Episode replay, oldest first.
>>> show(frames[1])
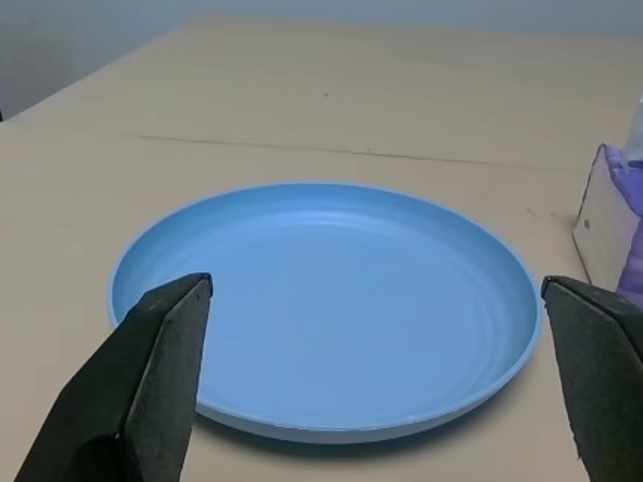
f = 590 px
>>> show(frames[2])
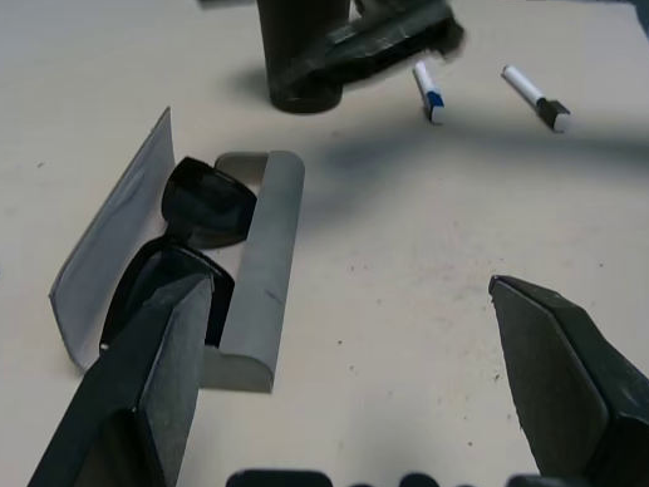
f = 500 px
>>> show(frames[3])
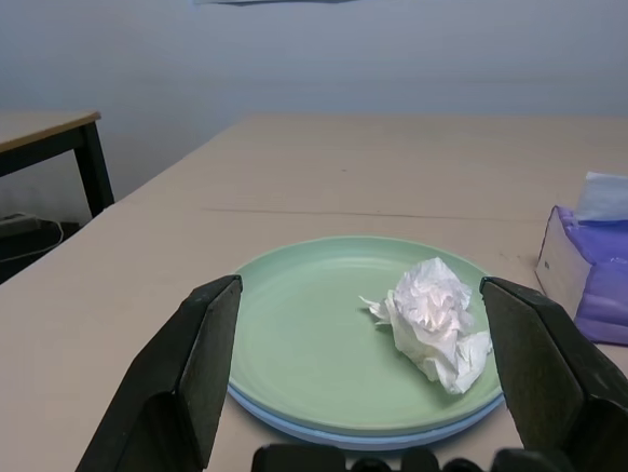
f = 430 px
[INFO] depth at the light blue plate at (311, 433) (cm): 19
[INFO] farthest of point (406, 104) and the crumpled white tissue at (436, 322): point (406, 104)
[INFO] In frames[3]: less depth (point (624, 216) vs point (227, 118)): point (624, 216)
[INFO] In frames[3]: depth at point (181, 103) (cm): 147
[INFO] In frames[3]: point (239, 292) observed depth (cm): 12
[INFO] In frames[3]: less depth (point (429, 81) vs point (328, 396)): point (328, 396)
